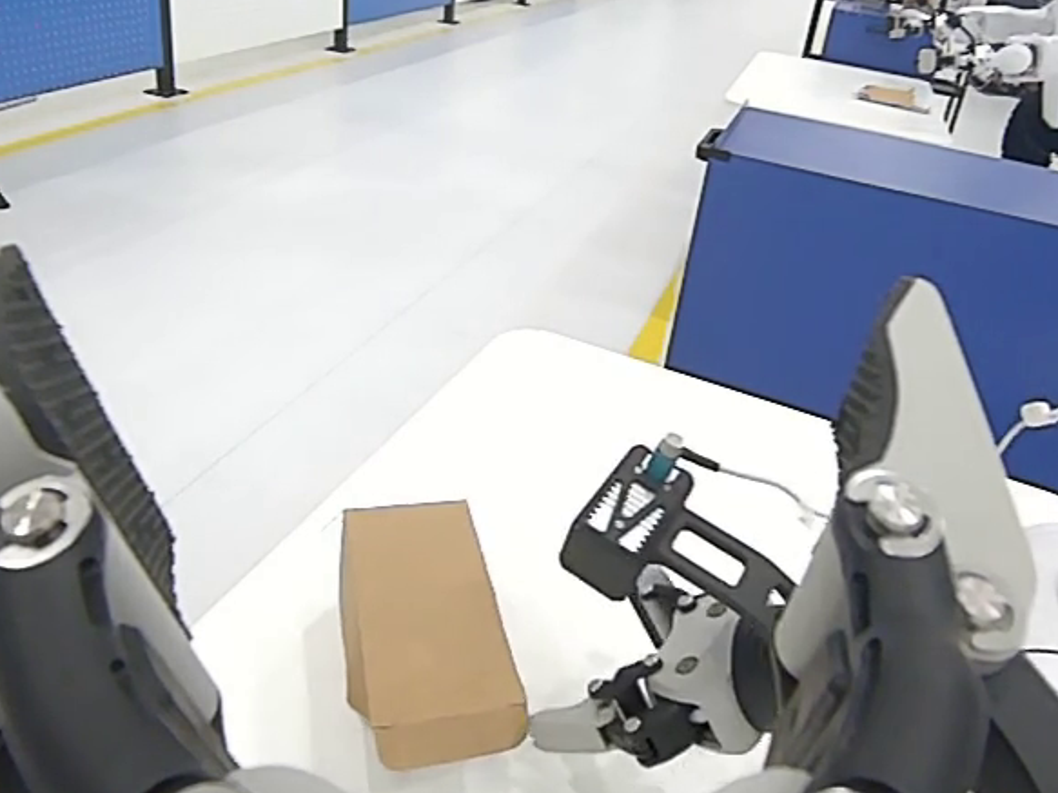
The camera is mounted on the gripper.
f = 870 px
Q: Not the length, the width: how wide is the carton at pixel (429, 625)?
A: 8.8 centimetres
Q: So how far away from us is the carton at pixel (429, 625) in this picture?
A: 47.6 centimetres
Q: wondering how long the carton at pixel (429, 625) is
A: 15.5 centimetres
